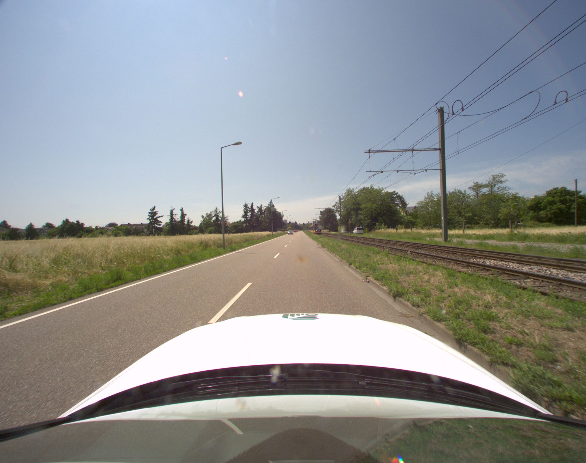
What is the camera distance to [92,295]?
5433 millimetres

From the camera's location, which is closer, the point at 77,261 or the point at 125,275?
the point at 125,275

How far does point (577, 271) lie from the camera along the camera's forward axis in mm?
6696

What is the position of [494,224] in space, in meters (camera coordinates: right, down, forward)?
(52.82, -1.43, 58.58)

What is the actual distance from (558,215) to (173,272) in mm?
87163

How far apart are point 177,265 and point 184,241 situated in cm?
680

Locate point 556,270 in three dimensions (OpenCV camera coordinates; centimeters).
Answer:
(747, 116, 632)

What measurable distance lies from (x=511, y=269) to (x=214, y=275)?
9.62 meters

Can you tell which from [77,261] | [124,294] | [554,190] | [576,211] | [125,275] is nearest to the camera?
[124,294]

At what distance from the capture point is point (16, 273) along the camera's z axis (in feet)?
18.6

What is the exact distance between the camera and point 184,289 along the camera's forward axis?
578 cm

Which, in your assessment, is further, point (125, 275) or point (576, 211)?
point (576, 211)

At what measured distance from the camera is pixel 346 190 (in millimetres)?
78872

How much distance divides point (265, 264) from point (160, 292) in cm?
495

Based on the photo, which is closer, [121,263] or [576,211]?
[121,263]

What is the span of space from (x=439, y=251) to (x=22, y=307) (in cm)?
1656

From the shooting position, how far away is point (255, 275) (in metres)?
7.68

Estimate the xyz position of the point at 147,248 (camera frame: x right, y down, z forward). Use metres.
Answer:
(-7.04, 0.86, 10.31)

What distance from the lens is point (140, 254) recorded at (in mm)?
10107

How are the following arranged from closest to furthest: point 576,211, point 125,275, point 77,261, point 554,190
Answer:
point 125,275 < point 77,261 < point 576,211 < point 554,190

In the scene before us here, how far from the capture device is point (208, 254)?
14077 mm

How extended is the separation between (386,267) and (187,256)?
10.7m

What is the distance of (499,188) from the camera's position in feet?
178
